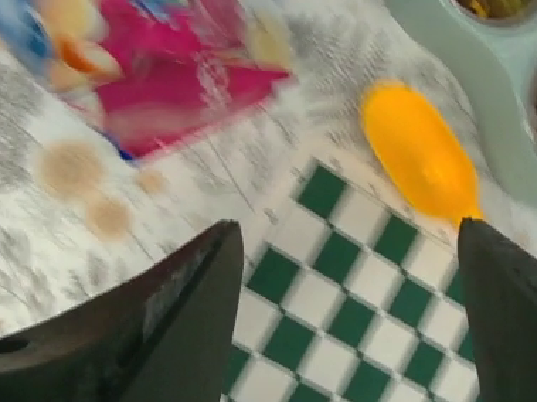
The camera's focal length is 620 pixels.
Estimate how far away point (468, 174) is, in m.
0.483
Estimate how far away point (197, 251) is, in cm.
12.0
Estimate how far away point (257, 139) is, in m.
0.467
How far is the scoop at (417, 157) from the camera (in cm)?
47.5
